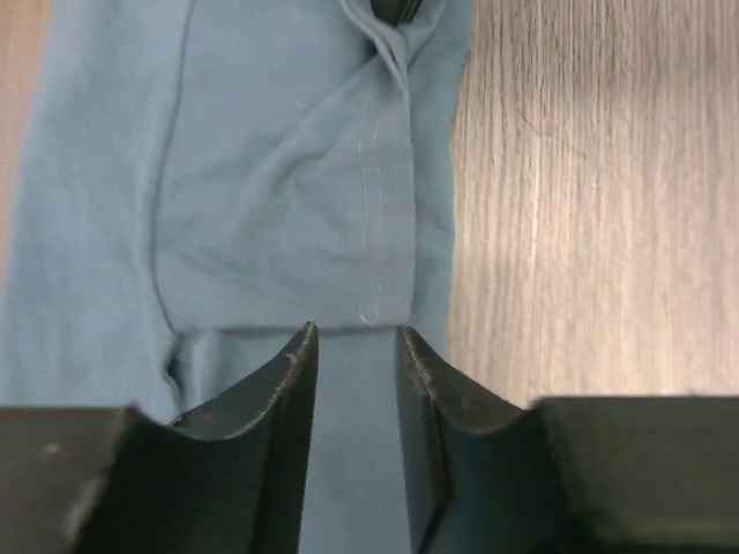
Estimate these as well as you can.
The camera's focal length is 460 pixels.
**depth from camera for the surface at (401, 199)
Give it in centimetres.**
18.4 centimetres or so.

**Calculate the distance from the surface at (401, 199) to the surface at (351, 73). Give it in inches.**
I'd say 2.7 inches.

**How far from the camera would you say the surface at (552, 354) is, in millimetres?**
About 177 millimetres.

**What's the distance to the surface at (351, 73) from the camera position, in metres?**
About 0.206 metres.

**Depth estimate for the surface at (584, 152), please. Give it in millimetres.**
184 millimetres, roughly.

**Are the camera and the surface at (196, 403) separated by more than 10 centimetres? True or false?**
True.

